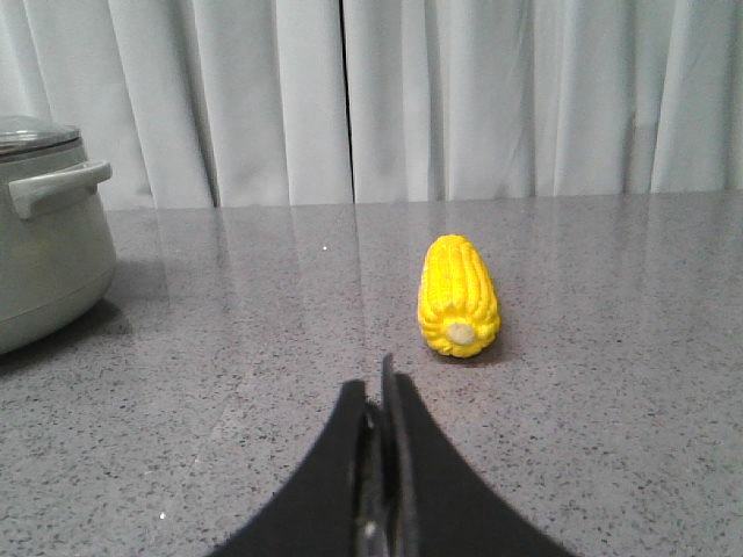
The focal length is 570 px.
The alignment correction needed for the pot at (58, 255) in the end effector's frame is 216 millimetres left and 61 millimetres down.
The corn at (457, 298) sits 236 millimetres from the gripper's fingertips.
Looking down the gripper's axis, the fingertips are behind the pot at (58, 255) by 272 millimetres.
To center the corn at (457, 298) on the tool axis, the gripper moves 50 millimetres right and 70 millimetres down.
